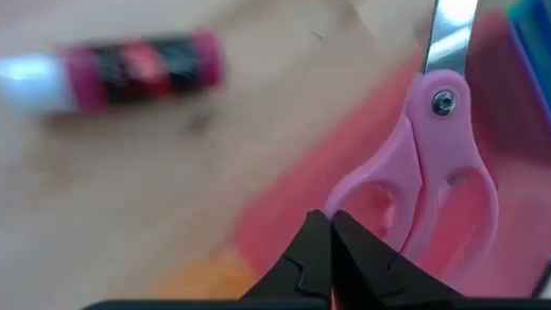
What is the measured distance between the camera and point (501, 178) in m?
0.326

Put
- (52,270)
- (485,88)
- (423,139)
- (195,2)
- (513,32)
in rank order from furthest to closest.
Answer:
(485,88) → (513,32) → (195,2) → (52,270) → (423,139)

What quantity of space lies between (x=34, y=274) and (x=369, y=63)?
0.255m

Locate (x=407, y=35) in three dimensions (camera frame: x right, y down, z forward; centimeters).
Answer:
(11.2, -10.2, 28.8)

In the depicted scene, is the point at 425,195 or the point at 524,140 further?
the point at 524,140

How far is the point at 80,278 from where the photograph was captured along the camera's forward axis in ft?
0.611

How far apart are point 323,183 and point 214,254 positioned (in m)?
0.088

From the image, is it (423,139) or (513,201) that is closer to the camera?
(423,139)

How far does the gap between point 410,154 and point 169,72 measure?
5.15 inches

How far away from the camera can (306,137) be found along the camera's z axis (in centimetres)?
24.4

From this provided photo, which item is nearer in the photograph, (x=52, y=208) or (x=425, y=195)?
(x=425, y=195)

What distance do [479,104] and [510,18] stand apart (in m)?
0.082

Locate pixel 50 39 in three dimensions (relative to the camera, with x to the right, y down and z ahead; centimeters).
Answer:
(-11.7, -6.0, 18.7)

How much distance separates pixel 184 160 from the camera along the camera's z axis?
211 mm

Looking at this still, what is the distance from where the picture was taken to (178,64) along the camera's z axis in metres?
0.180

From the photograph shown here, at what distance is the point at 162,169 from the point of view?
0.206 m

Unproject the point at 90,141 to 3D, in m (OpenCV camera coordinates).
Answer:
(-0.099, -0.007, 0.191)

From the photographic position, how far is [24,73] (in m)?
0.156

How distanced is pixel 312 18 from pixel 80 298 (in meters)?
0.229

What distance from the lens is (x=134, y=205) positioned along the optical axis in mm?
198

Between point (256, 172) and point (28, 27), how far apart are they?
0.144 metres

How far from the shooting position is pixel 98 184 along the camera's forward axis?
192 millimetres

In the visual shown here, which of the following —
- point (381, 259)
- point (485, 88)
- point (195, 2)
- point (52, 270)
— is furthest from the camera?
point (485, 88)
